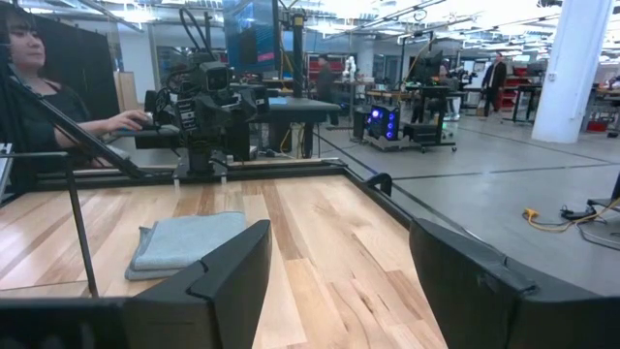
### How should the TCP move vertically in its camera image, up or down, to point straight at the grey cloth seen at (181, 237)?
Down.

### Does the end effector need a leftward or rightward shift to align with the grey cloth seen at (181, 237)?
Left.

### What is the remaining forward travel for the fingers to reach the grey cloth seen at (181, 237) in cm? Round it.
Around 31 cm.

